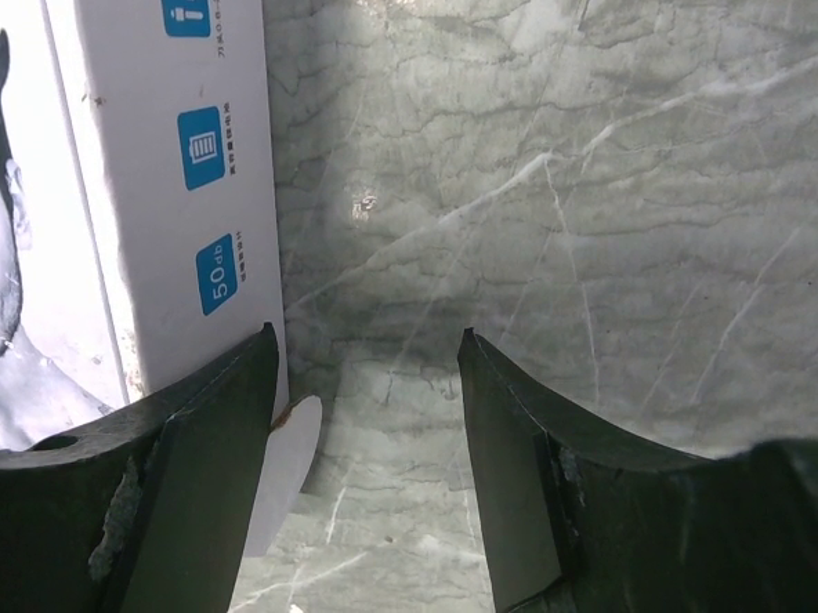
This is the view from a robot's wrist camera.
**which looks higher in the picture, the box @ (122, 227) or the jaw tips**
The box @ (122, 227) is higher in the picture.

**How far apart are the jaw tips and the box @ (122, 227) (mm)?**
Around 73 mm, I'd say.

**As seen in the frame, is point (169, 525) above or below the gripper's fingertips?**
Point (169, 525) appears below the gripper's fingertips in the frame.

